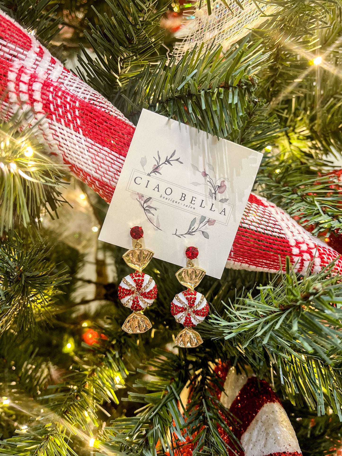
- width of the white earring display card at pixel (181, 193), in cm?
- About 6.2 cm.
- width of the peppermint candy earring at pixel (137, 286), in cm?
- About 1.8 cm.
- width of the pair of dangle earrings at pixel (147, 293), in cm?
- About 5.0 cm.
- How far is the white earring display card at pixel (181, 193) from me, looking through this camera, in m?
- About 0.190 m.
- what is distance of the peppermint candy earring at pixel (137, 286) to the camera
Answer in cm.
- About 18.8 cm.
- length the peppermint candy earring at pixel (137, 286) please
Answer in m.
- About 0.051 m.
